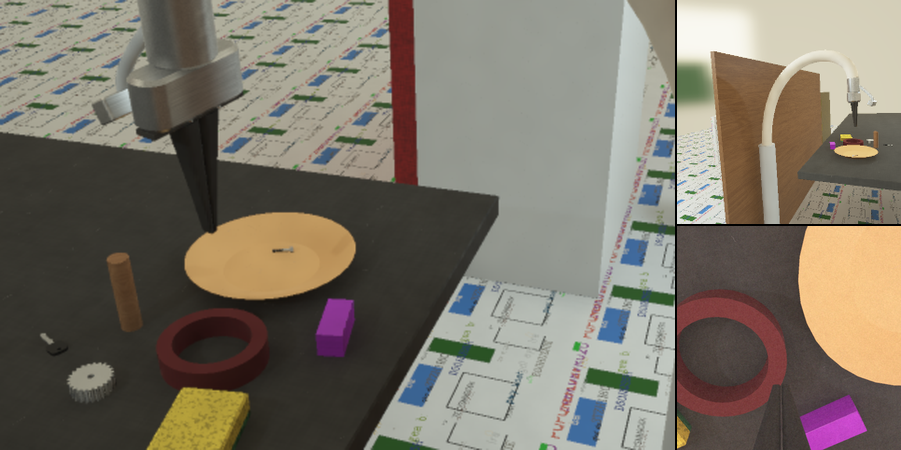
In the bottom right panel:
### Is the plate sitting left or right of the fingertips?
right

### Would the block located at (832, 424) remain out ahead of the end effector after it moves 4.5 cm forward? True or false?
true

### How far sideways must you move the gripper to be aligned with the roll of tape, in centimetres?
6.5 to the left

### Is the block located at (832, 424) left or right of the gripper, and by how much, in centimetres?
4.7 to the right

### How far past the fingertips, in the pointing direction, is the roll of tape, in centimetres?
9.2

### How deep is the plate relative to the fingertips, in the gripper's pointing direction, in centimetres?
11.1

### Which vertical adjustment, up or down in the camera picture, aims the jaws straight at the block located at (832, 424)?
down

